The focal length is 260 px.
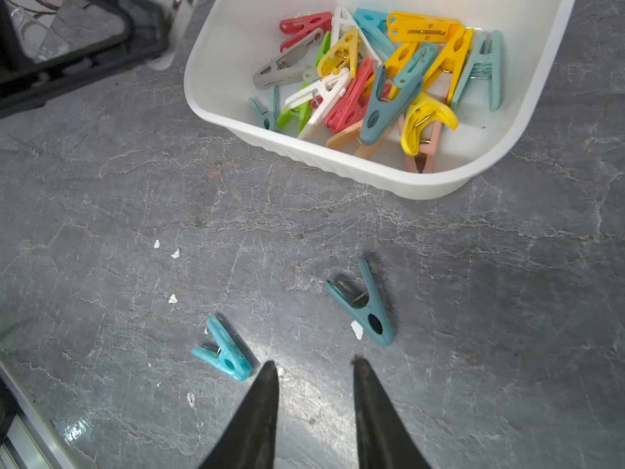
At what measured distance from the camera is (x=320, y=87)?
8.45 inches

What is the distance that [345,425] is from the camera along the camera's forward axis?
0.19m

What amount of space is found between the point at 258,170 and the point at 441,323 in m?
0.19

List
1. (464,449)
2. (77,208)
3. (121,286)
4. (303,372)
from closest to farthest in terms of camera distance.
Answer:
(464,449)
(303,372)
(121,286)
(77,208)

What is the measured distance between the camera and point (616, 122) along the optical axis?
0.17 m

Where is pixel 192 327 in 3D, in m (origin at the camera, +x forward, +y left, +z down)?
(0.245, 0.110, 0.080)

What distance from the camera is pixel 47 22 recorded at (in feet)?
1.60

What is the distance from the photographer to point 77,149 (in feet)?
1.19

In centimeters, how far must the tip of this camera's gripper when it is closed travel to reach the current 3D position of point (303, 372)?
11.9

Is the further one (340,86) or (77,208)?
(77,208)

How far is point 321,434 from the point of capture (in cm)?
19.2

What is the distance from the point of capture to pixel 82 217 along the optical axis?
330 mm

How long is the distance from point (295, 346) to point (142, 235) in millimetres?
207

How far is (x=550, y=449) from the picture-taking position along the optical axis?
15.2 cm

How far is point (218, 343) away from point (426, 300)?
0.540ft

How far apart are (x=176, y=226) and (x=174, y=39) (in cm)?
19.5

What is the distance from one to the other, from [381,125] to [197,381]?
9.76 inches

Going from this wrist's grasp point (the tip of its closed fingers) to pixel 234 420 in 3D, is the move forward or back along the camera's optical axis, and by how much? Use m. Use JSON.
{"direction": "back", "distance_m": 0.023}

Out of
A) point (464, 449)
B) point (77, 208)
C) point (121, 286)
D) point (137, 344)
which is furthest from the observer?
point (77, 208)

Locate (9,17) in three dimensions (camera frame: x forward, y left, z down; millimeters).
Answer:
(93, 110, -73)

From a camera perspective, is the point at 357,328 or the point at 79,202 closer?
the point at 357,328

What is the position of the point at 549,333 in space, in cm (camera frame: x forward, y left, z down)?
(16.1, -14.2, 5.5)

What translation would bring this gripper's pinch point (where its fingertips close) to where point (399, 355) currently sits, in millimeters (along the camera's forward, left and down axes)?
(89, -60, 29)

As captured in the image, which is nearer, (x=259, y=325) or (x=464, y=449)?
(x=464, y=449)

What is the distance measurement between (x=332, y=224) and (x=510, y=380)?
5.83 inches

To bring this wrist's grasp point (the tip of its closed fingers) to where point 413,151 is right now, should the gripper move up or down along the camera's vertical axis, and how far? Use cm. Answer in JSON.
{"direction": "up", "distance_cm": 10.2}

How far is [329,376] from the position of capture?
19.7 centimetres
